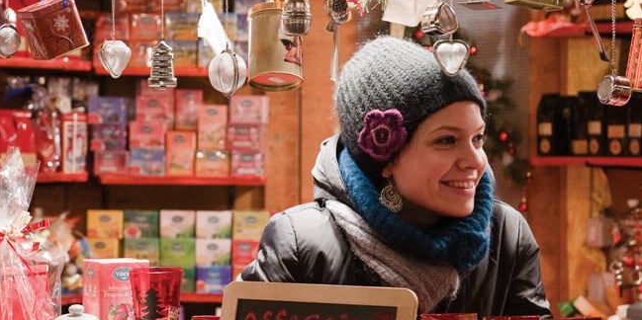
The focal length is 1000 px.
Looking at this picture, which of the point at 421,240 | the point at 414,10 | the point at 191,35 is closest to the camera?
the point at 414,10

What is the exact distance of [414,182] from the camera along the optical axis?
2.14m

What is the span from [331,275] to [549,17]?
2.66 m

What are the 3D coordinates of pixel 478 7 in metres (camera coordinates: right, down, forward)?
(0.26, -0.25, 1.65)

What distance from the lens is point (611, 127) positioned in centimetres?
435

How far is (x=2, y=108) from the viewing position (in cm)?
445

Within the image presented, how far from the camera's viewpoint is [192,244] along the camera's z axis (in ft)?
14.2

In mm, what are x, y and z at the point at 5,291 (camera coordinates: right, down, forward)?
(-635, 266, 1997)

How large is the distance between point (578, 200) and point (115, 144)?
2.13 m

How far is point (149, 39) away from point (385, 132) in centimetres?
241

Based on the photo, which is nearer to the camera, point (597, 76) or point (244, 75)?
point (244, 75)

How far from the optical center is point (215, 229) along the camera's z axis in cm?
433

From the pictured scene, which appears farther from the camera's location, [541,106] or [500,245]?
[541,106]

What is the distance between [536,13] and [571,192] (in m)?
0.84

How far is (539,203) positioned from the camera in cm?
469

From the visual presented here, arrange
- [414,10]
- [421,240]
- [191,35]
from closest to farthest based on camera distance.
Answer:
1. [414,10]
2. [421,240]
3. [191,35]

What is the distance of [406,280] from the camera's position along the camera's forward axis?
211 cm

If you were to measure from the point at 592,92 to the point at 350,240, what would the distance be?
2.64m

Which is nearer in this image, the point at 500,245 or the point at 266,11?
the point at 266,11

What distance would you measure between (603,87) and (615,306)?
121 inches

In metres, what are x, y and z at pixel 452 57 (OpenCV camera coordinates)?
(0.19, -0.15, 1.49)

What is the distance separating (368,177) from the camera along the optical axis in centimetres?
224

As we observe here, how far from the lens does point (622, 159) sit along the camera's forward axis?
14.2ft
